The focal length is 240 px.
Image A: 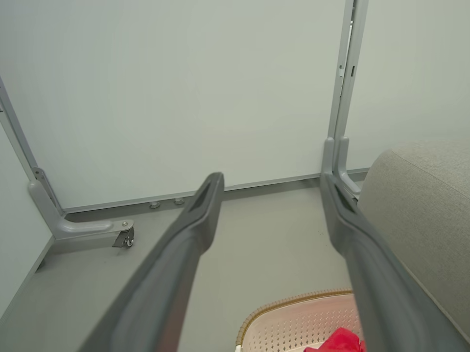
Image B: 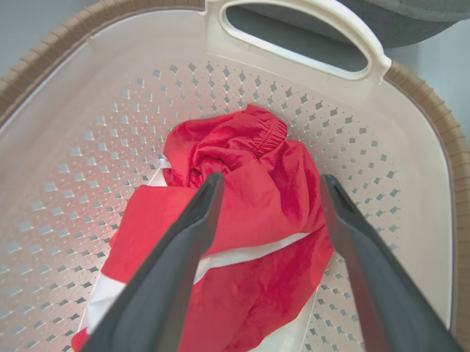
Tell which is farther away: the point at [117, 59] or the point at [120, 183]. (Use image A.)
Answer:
The point at [120, 183].
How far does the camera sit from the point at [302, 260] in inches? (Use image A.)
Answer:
27.7 inches.
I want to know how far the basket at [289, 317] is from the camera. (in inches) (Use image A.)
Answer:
18.0 inches.
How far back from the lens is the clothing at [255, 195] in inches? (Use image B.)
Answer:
6.3 inches.
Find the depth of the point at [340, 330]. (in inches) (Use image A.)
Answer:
18.4 inches.
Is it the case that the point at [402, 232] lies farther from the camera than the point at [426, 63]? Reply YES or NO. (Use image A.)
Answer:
NO.
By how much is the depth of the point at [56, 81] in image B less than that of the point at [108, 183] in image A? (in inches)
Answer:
28.0 inches.
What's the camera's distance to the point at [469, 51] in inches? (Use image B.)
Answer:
13.5 inches.
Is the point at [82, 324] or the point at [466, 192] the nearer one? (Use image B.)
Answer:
The point at [466, 192].
